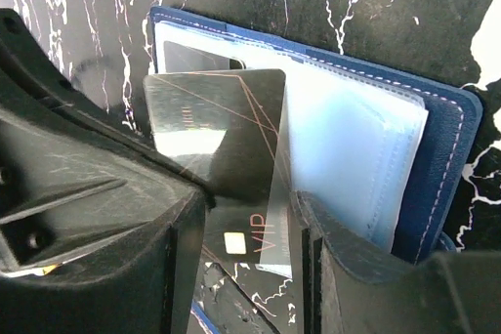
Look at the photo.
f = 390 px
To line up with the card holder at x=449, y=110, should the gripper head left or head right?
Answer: right
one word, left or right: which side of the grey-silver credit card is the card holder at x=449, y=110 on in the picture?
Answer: right
